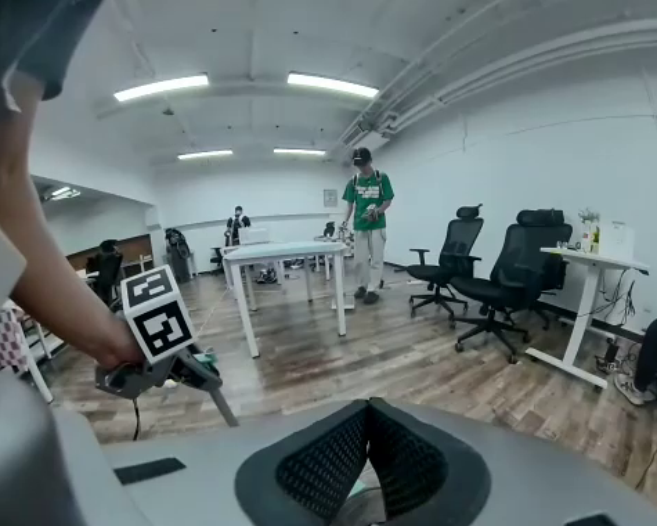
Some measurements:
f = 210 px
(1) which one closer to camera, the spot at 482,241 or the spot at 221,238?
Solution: The spot at 482,241.
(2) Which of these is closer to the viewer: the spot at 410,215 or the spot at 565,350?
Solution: The spot at 565,350.
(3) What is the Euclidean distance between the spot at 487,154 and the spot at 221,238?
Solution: ~583 cm.
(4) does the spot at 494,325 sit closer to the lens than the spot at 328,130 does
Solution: Yes.
